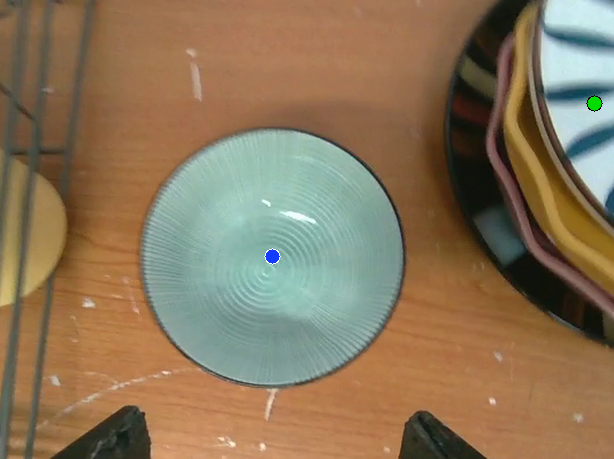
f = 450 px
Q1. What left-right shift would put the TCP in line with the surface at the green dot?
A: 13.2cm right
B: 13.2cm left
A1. A

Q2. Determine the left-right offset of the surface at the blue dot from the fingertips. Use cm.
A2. 0.3cm left

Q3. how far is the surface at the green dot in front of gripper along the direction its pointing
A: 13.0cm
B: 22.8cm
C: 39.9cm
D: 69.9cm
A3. A

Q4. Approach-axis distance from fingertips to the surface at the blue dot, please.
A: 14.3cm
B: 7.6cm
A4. A

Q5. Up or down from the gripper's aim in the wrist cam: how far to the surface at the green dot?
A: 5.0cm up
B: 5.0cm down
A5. A

